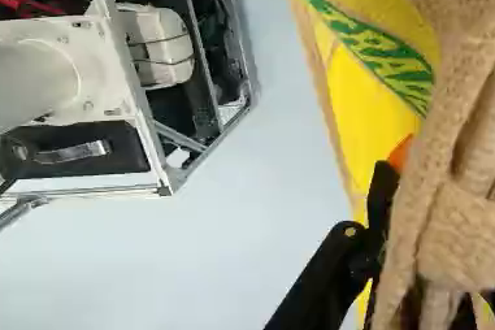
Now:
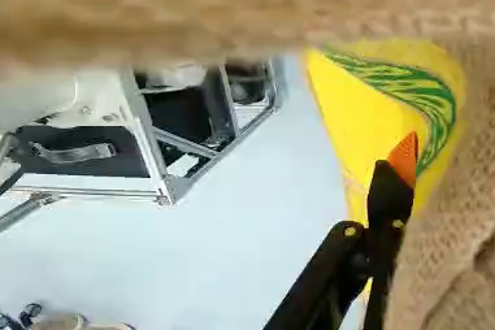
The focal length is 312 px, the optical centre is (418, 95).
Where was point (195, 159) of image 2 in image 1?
[187, 153]
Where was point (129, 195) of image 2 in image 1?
[124, 191]
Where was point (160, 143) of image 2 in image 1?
[159, 136]
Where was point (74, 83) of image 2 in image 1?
[77, 79]
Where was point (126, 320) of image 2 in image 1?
out of view
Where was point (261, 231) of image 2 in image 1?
[237, 234]
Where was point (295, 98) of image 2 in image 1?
[269, 97]
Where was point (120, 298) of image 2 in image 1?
[79, 325]
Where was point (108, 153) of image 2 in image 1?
[102, 151]
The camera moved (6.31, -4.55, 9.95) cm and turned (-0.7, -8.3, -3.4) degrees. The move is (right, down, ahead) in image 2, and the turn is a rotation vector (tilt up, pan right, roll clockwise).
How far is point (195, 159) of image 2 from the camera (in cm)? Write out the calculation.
Same point in image 1: (187, 153)
Lens distortion: small
Corrected for the turn = (187, 153) rotated by (0.7, 8.3, 3.4) degrees = (248, 133)
Shift in x = 248 - 195 = 53 px
Pixels from centre = 248 - 418 = -170 px
Depth = (focal length * move right - pixels from centre * move ahead) / shift = (312 * 6.31 - (-170) * 9.95) / 53 = (1968.72 - (-1691.5)) / 53 = 3660.22 / 53 = 69.1 cm
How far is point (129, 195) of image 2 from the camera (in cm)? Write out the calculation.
Same point in image 1: (124, 191)
Lens distortion: too large to triangulate
Depth: about 60.0 cm
